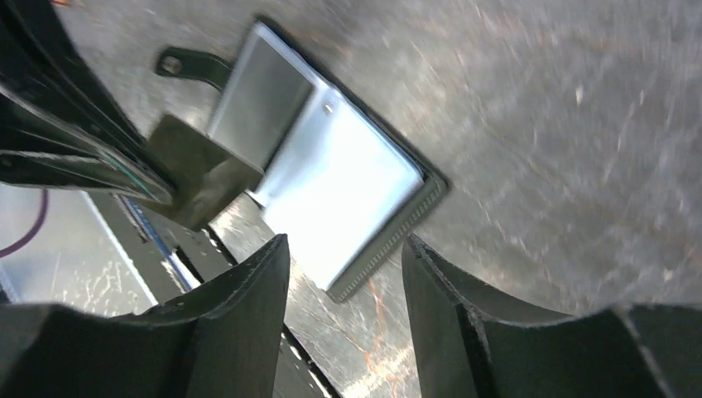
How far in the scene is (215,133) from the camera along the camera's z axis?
9.80 inches

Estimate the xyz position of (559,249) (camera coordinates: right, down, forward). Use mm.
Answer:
(93, 22, 158)

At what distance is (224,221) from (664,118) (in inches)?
10.31

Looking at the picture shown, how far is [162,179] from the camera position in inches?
7.40

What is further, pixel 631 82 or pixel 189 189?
pixel 189 189

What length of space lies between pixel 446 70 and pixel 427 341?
0.413ft

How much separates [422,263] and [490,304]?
33mm

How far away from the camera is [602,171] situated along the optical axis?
0.474 ft

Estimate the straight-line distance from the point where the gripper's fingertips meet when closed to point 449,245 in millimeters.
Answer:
64

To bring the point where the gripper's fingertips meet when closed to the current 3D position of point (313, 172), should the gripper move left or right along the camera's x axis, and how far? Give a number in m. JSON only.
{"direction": "left", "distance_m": 0.020}

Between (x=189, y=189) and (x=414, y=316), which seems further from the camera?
(x=189, y=189)

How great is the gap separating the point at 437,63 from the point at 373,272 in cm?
11.9

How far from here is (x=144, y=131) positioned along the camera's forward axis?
313 mm

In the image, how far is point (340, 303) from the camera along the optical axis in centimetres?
22.7

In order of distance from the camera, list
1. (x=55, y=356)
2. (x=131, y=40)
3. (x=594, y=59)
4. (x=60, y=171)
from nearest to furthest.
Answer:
(x=55, y=356) → (x=594, y=59) → (x=60, y=171) → (x=131, y=40)

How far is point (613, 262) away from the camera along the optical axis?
0.485 ft

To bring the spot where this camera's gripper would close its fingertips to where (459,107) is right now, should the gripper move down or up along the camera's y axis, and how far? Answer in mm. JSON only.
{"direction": "up", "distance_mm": 61}

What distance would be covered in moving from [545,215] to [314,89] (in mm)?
134

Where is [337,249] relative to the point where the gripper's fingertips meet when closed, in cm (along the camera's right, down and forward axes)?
(-0.5, 1.2, 5.8)

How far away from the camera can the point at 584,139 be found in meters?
0.15

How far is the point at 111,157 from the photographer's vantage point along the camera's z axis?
171 mm

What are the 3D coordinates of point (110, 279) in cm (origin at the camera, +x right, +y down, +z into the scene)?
(-26.3, 8.8, 39.1)

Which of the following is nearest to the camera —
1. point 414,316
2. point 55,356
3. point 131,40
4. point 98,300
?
point 55,356

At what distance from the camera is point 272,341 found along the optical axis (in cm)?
10.9

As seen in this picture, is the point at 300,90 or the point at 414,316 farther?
the point at 300,90

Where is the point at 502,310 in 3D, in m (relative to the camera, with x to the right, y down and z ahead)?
(0.031, 0.022, 0.072)

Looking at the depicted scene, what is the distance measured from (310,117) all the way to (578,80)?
5.18 inches
